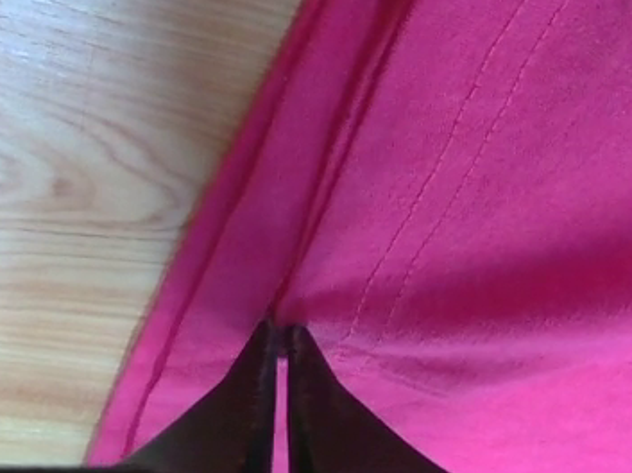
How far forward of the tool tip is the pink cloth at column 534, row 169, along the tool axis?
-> 1.0 cm
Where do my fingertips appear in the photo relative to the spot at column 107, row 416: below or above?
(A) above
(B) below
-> A
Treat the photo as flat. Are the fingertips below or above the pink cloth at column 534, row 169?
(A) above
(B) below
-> B
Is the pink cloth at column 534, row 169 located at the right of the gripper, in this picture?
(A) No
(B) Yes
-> B
